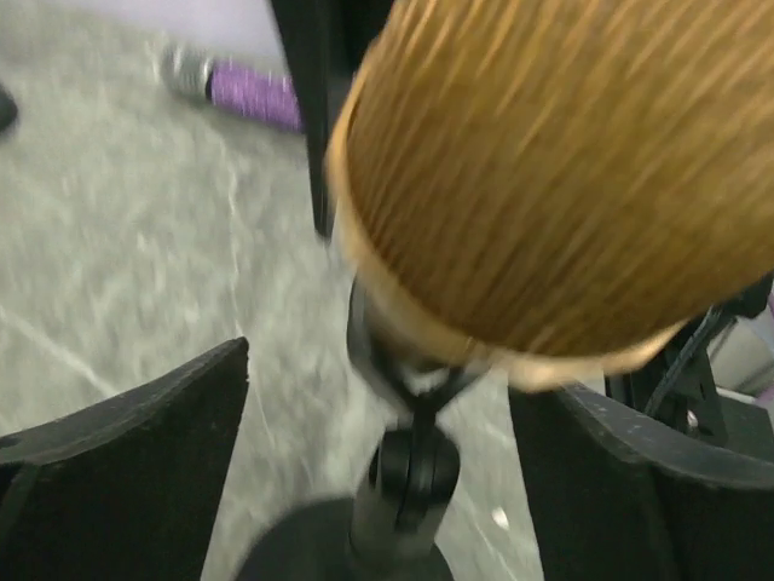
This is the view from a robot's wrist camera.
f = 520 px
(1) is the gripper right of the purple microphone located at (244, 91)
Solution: yep
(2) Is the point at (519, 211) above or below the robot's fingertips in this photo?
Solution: above
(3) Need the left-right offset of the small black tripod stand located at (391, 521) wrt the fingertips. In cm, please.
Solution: right 0.5 centimeters
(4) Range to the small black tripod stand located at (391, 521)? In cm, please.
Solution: roughly 12.5 centimeters
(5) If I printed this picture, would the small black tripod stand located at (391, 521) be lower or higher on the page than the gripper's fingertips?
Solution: lower
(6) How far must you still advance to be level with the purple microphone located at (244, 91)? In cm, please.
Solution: roughly 36.4 centimeters
